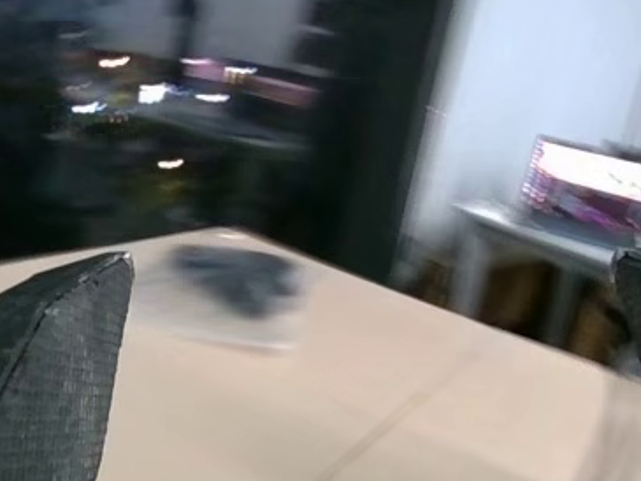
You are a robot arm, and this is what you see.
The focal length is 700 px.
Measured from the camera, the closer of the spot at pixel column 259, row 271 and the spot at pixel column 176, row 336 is the spot at pixel column 176, row 336.
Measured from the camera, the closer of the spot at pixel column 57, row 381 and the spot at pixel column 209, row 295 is the spot at pixel column 57, row 381.
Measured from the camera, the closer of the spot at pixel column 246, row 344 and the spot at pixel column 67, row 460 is the spot at pixel column 67, row 460.
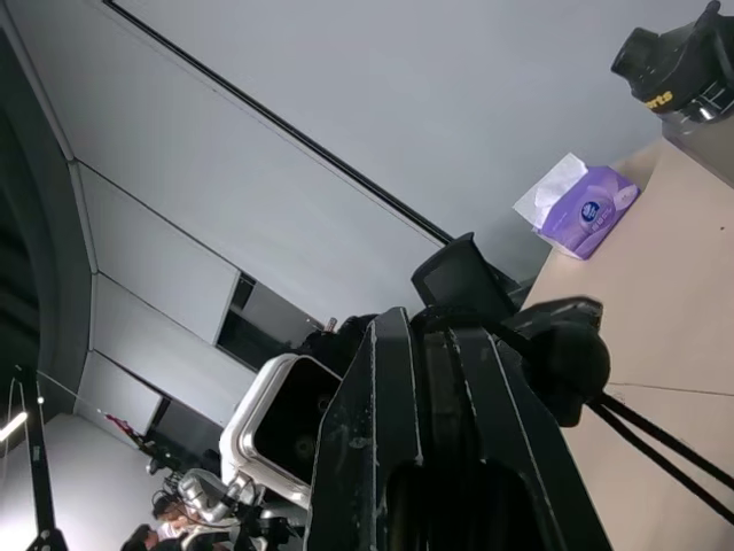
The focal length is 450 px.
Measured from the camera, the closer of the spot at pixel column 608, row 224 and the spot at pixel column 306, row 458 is the spot at pixel column 306, row 458.
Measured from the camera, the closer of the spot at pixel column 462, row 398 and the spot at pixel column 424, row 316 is the spot at pixel column 462, row 398.
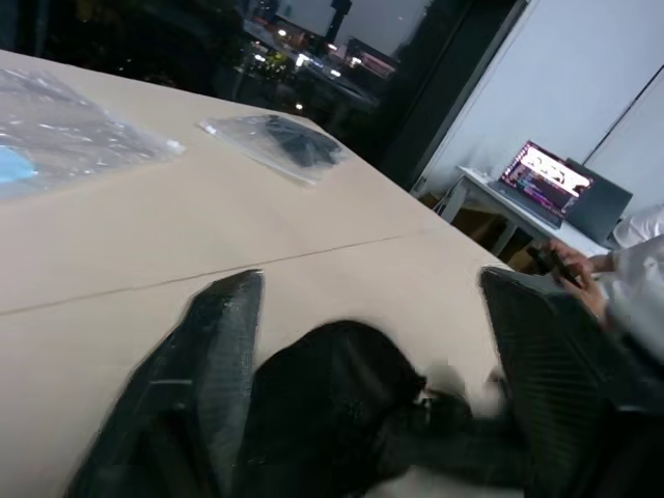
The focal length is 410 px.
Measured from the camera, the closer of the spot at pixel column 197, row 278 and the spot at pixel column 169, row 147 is the spot at pixel column 197, row 278.
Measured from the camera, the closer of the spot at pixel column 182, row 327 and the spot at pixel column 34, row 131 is the spot at pixel column 182, row 327.
